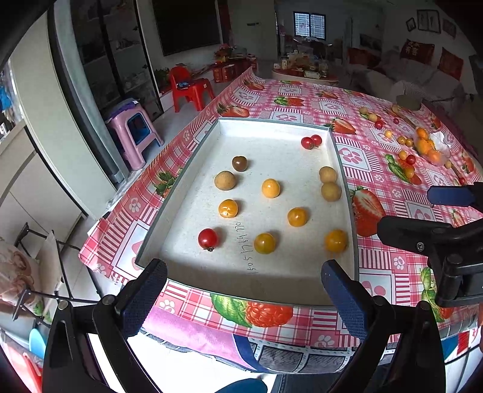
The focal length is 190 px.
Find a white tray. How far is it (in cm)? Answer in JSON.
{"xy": [287, 276], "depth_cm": 17.1}
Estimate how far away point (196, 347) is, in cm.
13.7
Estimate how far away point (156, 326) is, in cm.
14.6
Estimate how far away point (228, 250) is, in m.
0.193
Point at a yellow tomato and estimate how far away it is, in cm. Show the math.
Position in the image: (264, 245)
Edge pixels: (264, 232), (264, 254)
Span in pixels = 254 - 232 = 22 px
Actual span ≈ 2.1 cm
Distance = focal length · actual span / span in pixels = 190 · 2.1 / 22 = 18.1 cm
